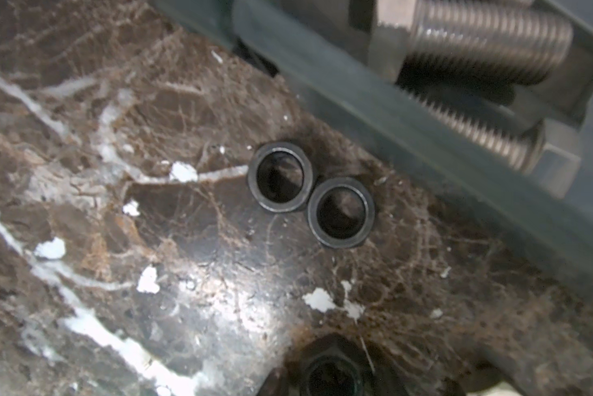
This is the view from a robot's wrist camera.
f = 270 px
(1) If you walked around to the far side and faced the camera, would the screws at (x=482, y=39) be on your right or left relative to the dark hexagonal nut at (x=330, y=384)?
Solution: left
(2) To move the screws at (x=482, y=39) away from the middle of the image, do I slide it right or left?
Solution: right
